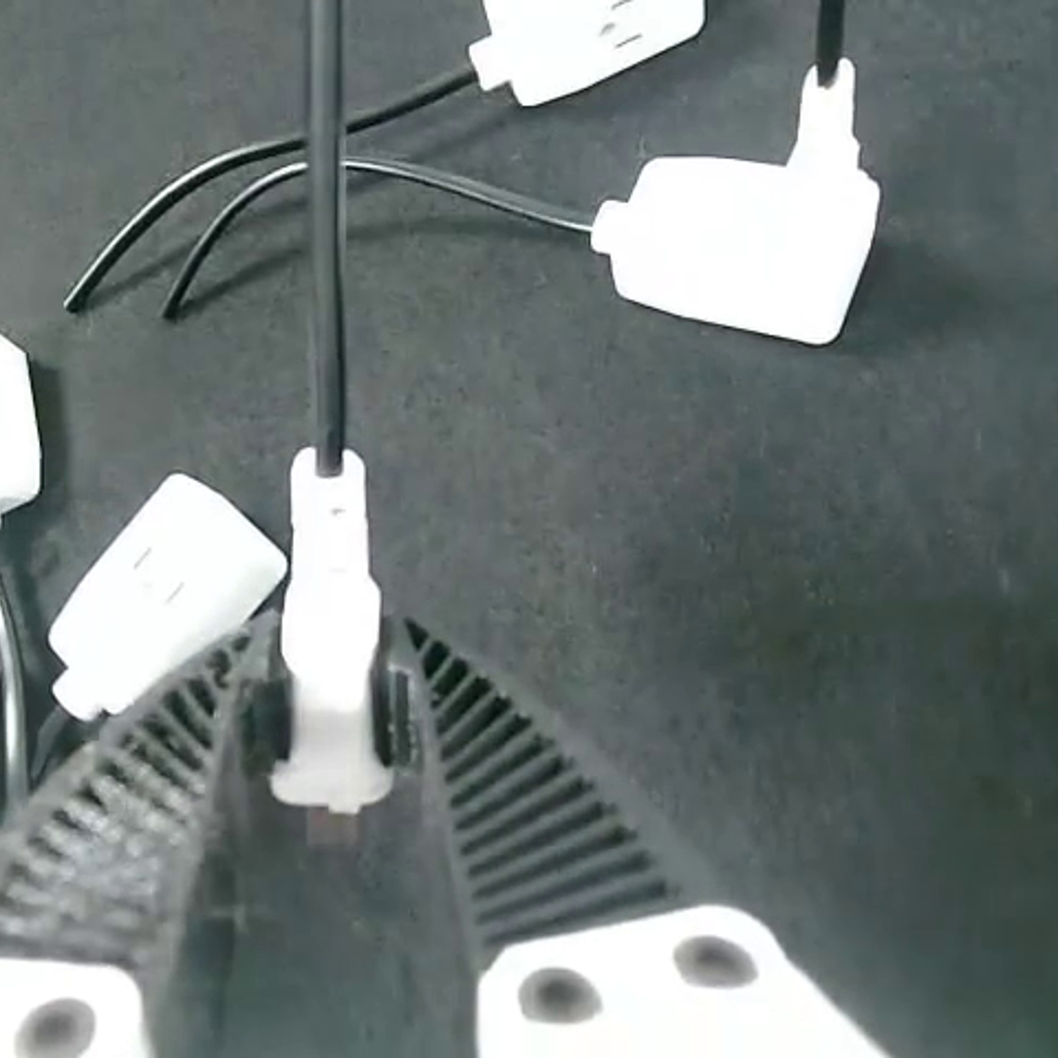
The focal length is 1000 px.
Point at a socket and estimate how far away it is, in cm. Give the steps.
Position in the image: (168, 585)
Opposite edges: (65, 709), (239, 513)
Size in the image = √((239 - 65)² + (709 - 513)²) = 262 px
Real size ≈ 5.7 cm
Distance = focal length · real size / size in the image = 1000 · 5.7 / 262 = 21.8 cm
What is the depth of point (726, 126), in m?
0.223
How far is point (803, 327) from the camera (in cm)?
19.4
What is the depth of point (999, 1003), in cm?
15.3
